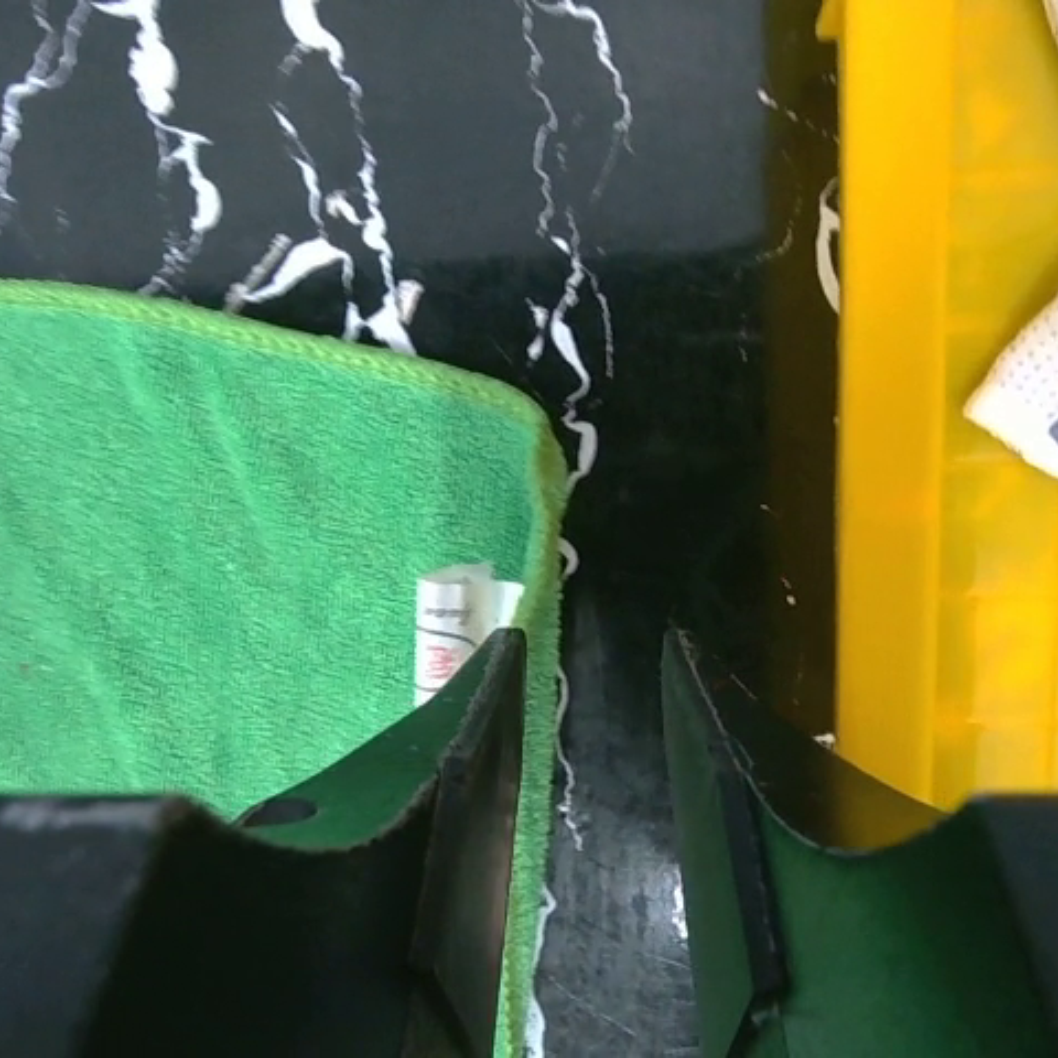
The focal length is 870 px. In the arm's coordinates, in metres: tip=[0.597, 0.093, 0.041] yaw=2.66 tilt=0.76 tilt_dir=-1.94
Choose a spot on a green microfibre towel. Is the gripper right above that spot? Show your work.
Green microfibre towel: pixel (168, 516)
Spot straight below the gripper: (607, 618)
Error right in the picture ≈ -0.093 m
Error up in the picture ≈ 0.022 m
Picture right, in the arm's axes = (cos(yaw), sin(yaw)) = (cos(2.66), sin(2.66)) = (-0.886, 0.463)
Picture up, in the arm's axes = (-sin(yaw), cos(yaw)) = (-0.463, -0.886)
Move = error right × picture right + error up × picture up = -0.093 × (-0.886, 0.463) + 0.022 × (-0.463, -0.886) = (0.072, -0.063) m
Goal = tip + move = (0.597, 0.093) + (0.072, -0.063) = (0.669, 0.030) m
Distance to move = √(0.072² + (-0.063)²) = 0.096 m
Lined up (within 0.02 m)? 0.096 ≥ 0.02, so no
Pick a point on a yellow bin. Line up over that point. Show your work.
Yellow bin: pixel (1045, 633)
Spot straight below the gripper: (607, 618)
Error right in the picture ≈ 0.085 m
Error up in the picture ≈ -0.001 m
Picture right, in the arm's axes = (cos(yaw), sin(yaw)) = (cos(2.66), sin(2.66)) = (-0.886, 0.463)
Picture up, in the arm's axes = (-sin(yaw), cos(yaw)) = (-0.463, -0.886)
Move = error right × picture right + error up × picture up = 0.085 × (-0.886, 0.463) + (-0.001) × (-0.463, -0.886) = (-0.075, 0.040) m
Goal = tip + move = (0.597, 0.093) + (-0.075, 0.040) = (0.522, 0.133) m
Distance to move = √((-0.075)² + 0.040²) = 0.085 m
Lined up before the move (within 0.02 m)? 0.085 ≥ 0.02, so no
